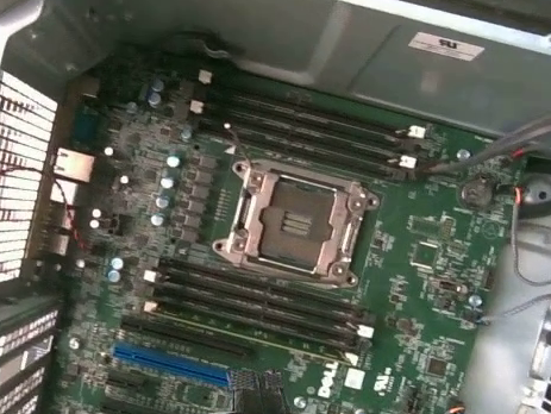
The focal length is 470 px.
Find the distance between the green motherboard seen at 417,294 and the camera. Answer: 33.4 centimetres
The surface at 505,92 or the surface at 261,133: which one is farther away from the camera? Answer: the surface at 261,133
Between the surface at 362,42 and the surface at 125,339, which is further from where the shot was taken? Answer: the surface at 125,339
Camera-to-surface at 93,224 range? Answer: 30.8 centimetres
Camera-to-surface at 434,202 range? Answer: 33.7 centimetres
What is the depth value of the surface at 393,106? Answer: 32.8 centimetres
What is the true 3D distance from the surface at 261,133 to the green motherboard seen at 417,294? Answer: 15.7 centimetres
